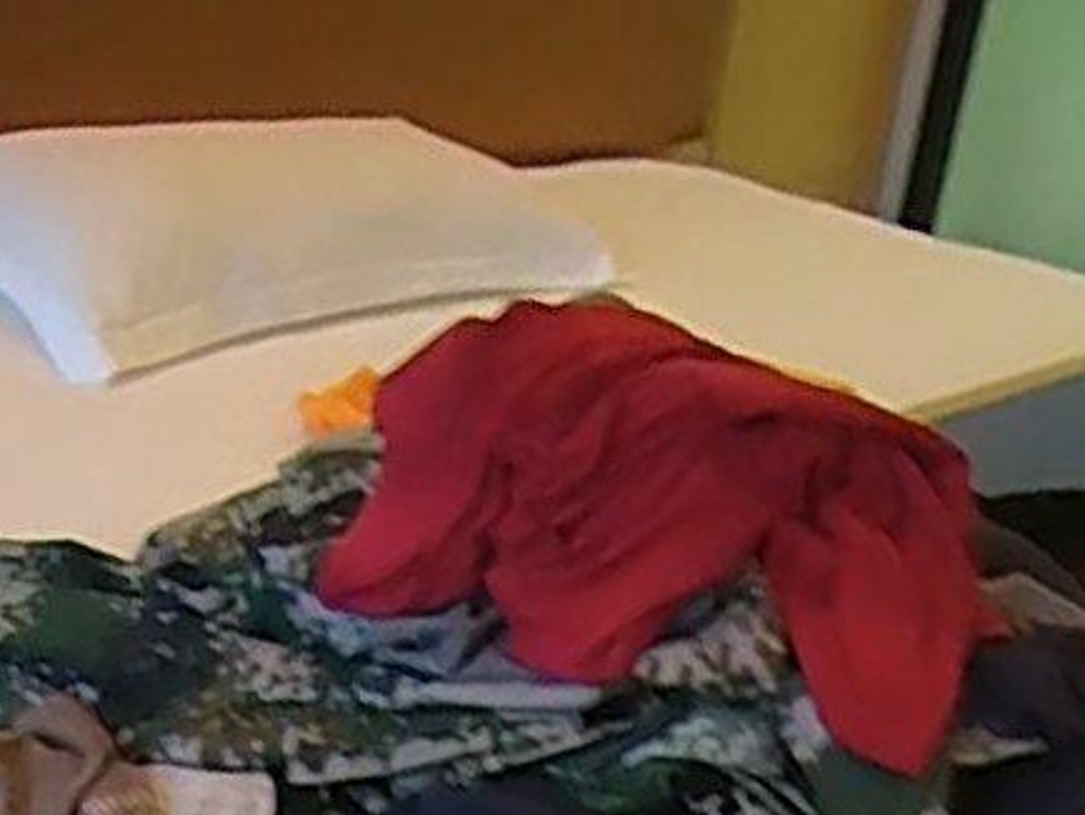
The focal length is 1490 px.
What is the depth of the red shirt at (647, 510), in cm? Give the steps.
Opposite edges: (373, 420), (993, 621)
Actual size ≈ 28.7 cm
Size in pixels = √((993 - 373)² + (621 - 420)²) = 652 px
Distance = focal length · actual size / size in pixels = 1490 · 28.7 / 652 = 65.6 cm
